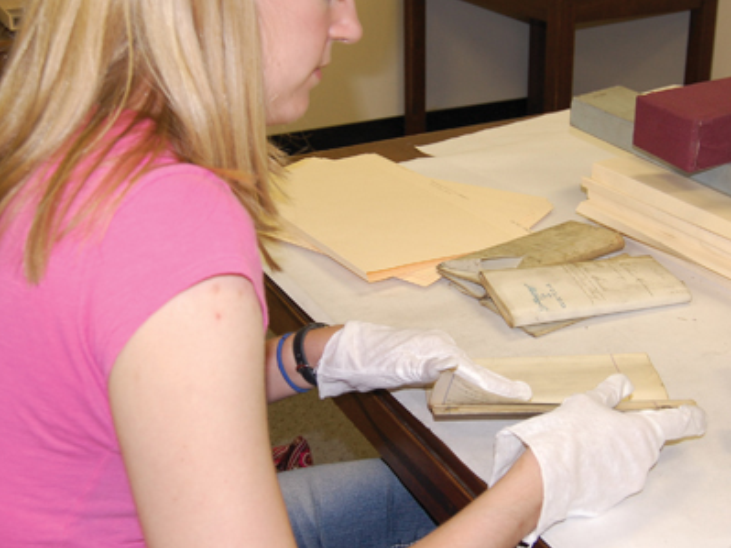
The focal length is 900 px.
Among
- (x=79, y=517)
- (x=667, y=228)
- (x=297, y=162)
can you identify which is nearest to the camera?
(x=79, y=517)

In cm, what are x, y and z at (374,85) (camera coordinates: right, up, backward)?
(4, 72, -341)

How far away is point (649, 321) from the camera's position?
0.88 m

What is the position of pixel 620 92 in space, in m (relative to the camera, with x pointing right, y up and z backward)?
(0.35, 0.25, -1.20)

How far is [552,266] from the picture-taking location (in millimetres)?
925

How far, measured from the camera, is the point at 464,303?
0.93 meters

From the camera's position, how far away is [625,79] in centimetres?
329

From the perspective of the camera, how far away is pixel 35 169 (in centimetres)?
65

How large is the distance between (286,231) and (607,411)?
19.6 inches

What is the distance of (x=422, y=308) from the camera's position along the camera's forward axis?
3.02ft

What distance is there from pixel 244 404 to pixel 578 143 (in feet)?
2.95

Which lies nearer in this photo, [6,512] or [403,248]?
[6,512]

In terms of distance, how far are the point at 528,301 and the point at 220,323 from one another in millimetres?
382

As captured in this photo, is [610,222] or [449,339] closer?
[449,339]

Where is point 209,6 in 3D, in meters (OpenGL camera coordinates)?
(-0.11, 0.19, -0.65)

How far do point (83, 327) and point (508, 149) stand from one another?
861 millimetres

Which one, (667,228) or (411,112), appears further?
(411,112)

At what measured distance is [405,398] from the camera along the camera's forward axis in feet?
2.64

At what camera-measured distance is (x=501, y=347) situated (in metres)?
0.84

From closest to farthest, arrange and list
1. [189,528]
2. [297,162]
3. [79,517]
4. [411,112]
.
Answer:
[189,528]
[79,517]
[297,162]
[411,112]

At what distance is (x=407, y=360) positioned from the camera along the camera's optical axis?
778 mm

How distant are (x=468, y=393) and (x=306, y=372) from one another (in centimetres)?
22

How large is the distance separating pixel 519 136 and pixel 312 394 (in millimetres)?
978
